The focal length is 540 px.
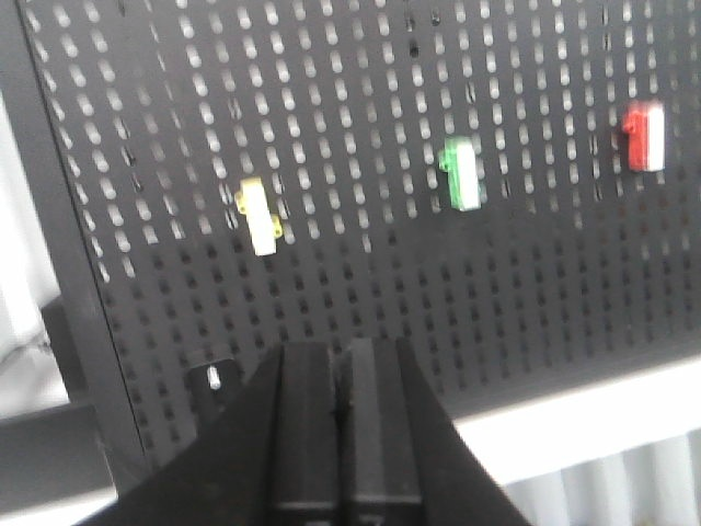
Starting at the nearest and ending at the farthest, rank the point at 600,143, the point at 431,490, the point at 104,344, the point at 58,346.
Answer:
1. the point at 431,490
2. the point at 104,344
3. the point at 600,143
4. the point at 58,346

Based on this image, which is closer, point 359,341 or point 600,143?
point 359,341

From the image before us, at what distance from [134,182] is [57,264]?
0.064 metres

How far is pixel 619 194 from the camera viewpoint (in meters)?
0.362

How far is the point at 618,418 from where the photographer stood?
0.375m

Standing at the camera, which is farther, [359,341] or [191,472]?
[359,341]

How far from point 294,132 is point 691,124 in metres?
0.265

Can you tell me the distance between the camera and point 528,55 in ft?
1.106

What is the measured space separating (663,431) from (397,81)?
29.5 cm

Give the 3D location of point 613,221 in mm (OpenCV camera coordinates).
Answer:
(185, -12, 364)

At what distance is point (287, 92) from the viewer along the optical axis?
12.47 inches

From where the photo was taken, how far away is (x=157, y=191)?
12.35 inches

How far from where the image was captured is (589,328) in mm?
378

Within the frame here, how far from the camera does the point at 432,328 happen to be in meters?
0.358

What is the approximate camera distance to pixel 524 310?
1.194 ft

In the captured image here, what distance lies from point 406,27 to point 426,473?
297 millimetres

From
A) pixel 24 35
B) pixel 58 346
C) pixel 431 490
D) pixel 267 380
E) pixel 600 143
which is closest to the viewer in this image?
pixel 431 490

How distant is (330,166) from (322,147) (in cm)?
1.2

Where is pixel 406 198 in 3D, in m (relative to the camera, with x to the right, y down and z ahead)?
(0.043, -0.026, 0.338)

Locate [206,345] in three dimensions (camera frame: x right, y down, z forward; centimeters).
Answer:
(-8.1, 6.5, 33.4)

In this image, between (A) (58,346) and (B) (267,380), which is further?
(A) (58,346)

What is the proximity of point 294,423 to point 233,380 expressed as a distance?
265 millimetres

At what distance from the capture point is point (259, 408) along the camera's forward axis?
0.087 meters
